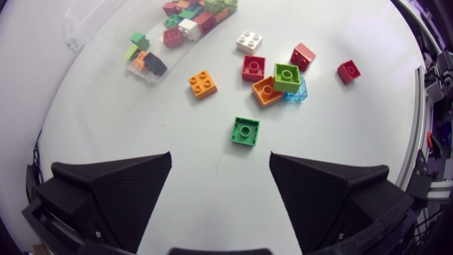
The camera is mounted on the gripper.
If a scanner read this picture from top to bottom, which of the orange brick @ (203, 87) or the green brick @ (244, 134) would get scanned last?
Answer: The green brick
Scanning the photo from top to bottom, which of the orange brick @ (203, 87) or the green brick @ (244, 134) would you reach first?
Answer: The orange brick
